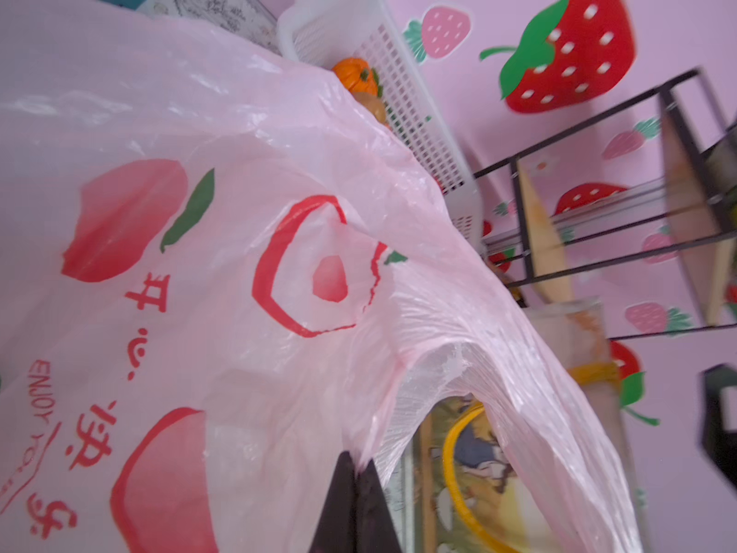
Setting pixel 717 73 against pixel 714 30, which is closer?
pixel 714 30

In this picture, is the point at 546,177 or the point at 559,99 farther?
the point at 546,177

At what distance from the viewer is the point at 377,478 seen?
0.078m

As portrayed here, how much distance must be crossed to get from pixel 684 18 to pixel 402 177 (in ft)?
1.746

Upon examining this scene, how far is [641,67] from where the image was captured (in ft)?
1.620

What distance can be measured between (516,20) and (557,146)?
0.257 m

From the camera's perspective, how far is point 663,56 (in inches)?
18.95

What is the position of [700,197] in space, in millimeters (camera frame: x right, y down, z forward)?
(343, -76, 339)

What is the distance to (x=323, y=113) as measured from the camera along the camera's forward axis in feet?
0.645

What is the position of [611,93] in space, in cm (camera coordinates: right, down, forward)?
(39.2, -27.5, 53.0)

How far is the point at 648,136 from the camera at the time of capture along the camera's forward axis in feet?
1.967

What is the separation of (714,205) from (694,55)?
312 mm

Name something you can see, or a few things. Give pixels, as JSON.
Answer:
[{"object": "pink carrier bag", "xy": [222, 143]}]

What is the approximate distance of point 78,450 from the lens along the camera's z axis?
5.67 inches

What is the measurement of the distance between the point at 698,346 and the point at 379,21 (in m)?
0.742

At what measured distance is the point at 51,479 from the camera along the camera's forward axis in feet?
0.453

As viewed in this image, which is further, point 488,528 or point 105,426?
point 488,528

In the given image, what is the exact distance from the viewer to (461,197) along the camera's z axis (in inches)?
21.51
